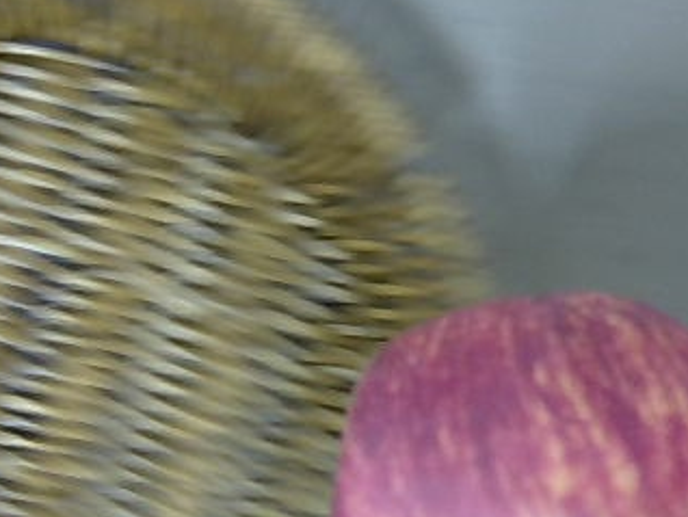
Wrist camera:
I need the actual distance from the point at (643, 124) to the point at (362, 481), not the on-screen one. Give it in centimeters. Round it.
15

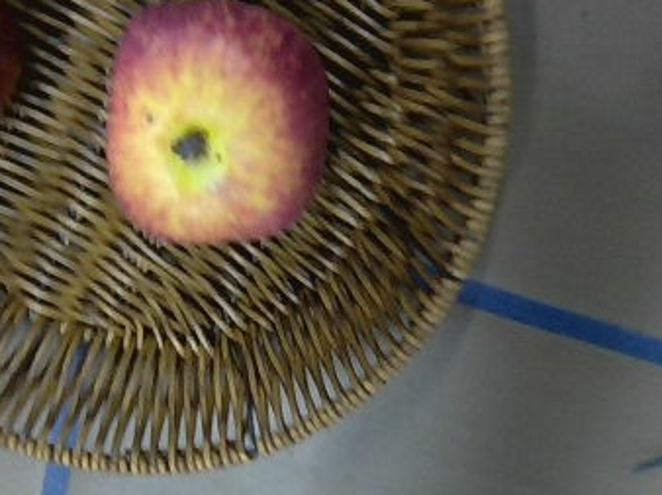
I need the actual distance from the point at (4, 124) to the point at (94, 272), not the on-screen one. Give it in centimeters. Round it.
6

